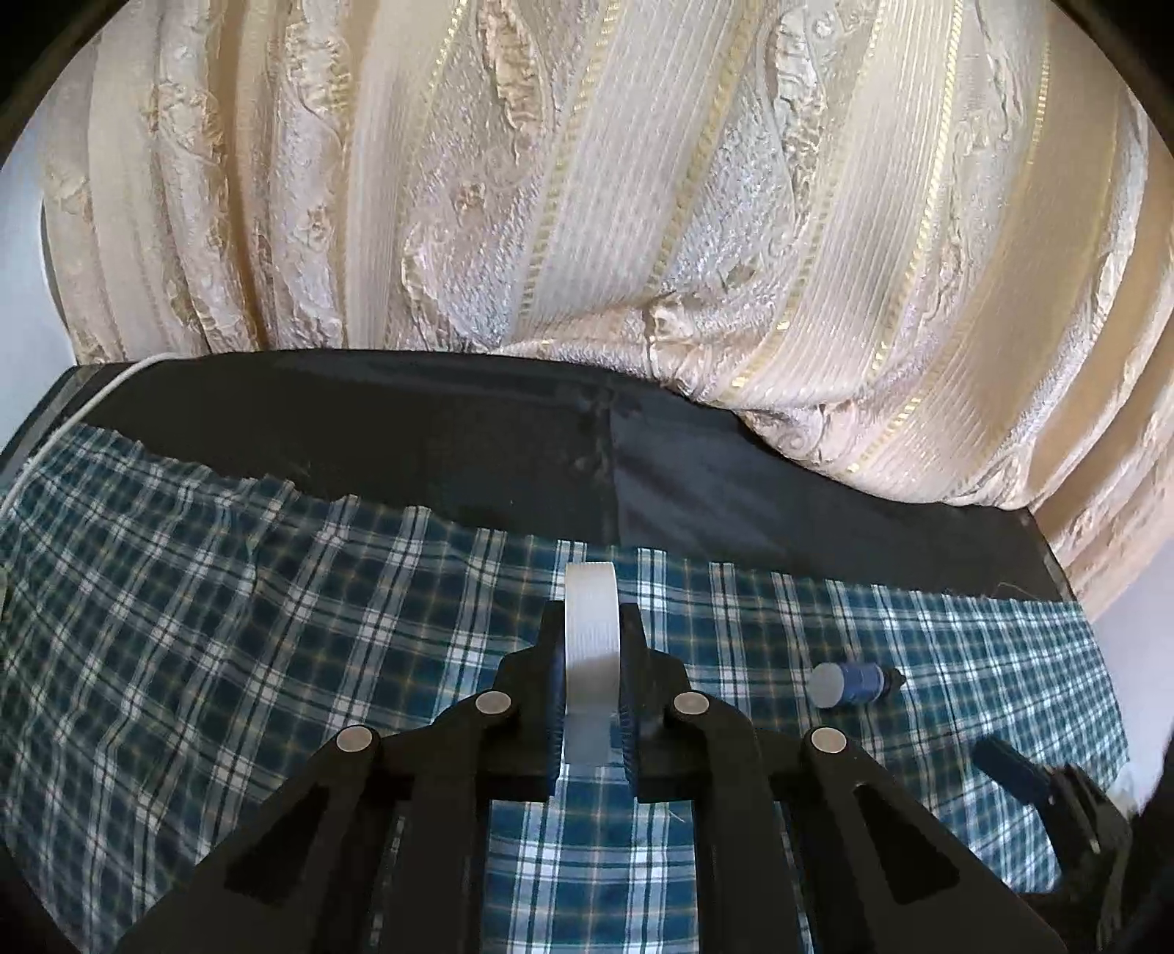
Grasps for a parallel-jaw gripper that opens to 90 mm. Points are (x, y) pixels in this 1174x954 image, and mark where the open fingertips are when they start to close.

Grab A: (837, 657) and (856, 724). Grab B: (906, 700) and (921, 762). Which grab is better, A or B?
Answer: A

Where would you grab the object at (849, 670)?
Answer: [[850, 655], [864, 727]]

